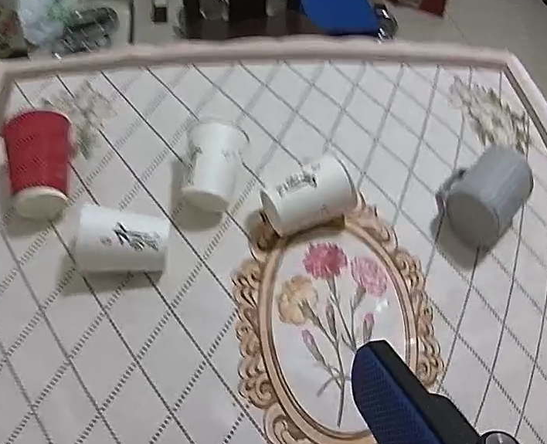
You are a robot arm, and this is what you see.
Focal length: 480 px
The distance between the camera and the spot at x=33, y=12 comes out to 1.012 m.
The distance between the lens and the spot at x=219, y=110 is 0.608 m.
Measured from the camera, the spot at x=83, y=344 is 0.428 m away.
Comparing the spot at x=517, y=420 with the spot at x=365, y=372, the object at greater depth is the spot at x=517, y=420.
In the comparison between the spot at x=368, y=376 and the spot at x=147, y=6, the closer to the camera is the spot at x=368, y=376.
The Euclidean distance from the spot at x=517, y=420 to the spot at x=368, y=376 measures 0.441 m.
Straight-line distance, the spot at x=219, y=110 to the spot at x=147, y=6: 1.558 m.
